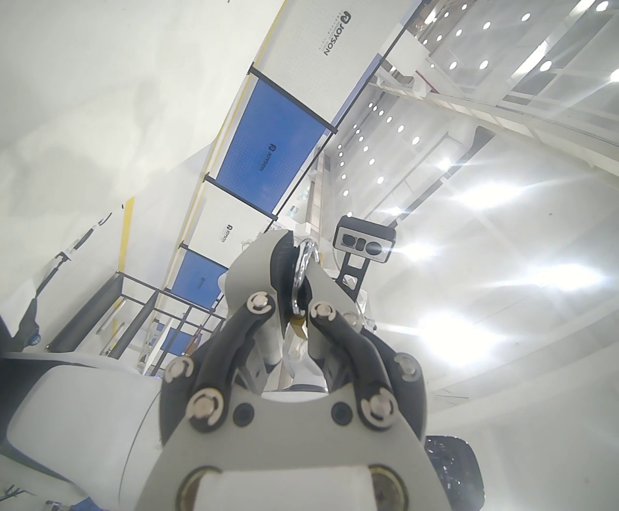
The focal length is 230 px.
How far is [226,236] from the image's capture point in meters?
3.878

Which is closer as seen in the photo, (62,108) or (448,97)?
(62,108)

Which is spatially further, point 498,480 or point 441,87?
point 441,87

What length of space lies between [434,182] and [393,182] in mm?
1007

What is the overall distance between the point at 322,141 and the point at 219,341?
3.145m

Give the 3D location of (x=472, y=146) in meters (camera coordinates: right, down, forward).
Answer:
(3.391, -2.142, 4.375)

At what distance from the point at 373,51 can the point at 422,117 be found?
415.0 centimetres

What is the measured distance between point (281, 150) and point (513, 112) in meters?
3.969

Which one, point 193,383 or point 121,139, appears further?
point 121,139

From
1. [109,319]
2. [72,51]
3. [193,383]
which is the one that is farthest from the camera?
[109,319]

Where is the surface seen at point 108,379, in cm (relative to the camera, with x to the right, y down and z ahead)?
(-35.3, 22.7, 40.1)

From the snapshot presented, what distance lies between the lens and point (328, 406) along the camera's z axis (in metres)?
0.061

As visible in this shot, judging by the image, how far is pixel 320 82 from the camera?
2.390 m

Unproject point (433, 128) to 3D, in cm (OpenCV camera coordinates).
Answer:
(303.0, -287.4, 511.5)

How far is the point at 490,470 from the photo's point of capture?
3.625 m

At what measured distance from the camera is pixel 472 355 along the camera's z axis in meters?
3.864

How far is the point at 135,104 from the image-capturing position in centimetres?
20.7

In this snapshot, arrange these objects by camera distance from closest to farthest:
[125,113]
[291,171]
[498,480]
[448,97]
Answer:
1. [125,113]
2. [291,171]
3. [498,480]
4. [448,97]

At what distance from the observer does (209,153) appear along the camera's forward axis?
298.8 centimetres

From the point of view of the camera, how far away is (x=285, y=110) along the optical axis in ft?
8.565

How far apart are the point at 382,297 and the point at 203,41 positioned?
207.88 inches

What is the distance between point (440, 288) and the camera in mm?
4223

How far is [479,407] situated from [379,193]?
4.981m
